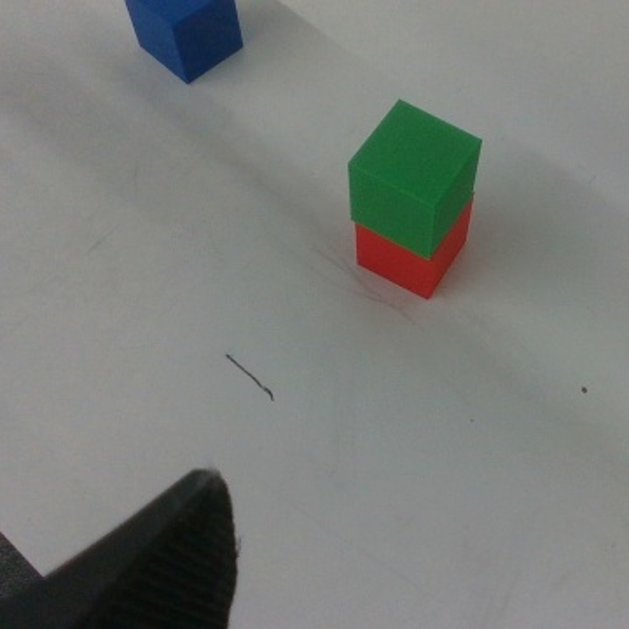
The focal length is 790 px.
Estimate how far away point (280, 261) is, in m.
0.475
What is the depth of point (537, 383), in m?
0.450
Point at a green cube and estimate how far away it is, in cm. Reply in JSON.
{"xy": [411, 166], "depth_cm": 39.5}
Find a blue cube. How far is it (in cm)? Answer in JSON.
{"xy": [186, 28], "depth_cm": 50.5}
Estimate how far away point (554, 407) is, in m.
0.444
